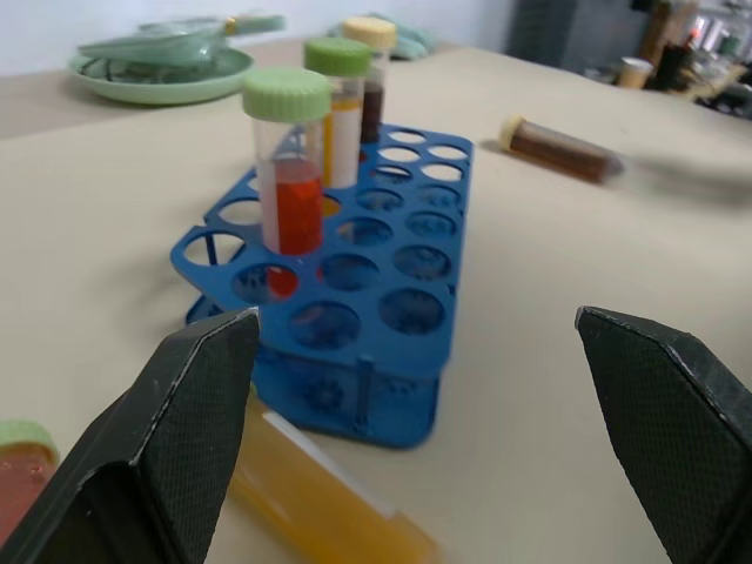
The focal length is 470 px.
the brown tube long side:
11.0 centimetres.
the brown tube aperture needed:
3.1 centimetres.
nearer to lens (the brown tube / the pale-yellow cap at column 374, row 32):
The pale-yellow cap.
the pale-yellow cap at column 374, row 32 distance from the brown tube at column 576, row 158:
23.7 centimetres.
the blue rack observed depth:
16.6 centimetres.
